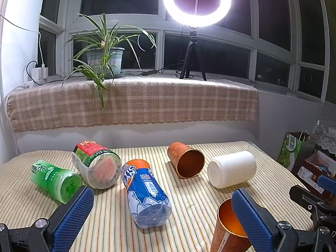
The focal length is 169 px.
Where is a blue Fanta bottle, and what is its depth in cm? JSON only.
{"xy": [145, 193], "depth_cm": 23.4}
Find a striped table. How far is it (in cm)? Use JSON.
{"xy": [111, 241], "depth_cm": 21.4}
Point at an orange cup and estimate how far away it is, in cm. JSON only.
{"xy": [229, 233], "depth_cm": 15.3}
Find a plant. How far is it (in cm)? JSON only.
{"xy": [103, 55], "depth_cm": 39.7}
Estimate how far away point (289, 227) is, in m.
0.058
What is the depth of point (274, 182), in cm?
34.9
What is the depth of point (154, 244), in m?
0.218
